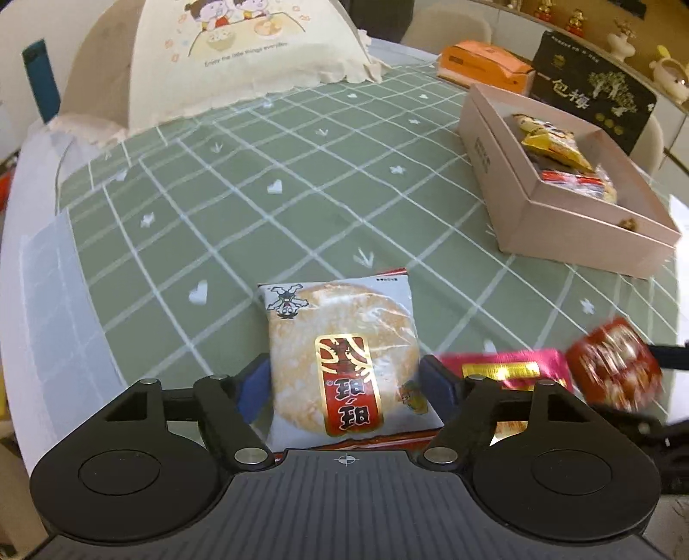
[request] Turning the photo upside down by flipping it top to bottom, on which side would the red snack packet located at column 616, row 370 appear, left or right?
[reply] right
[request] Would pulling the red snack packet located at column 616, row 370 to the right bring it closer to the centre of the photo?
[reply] no
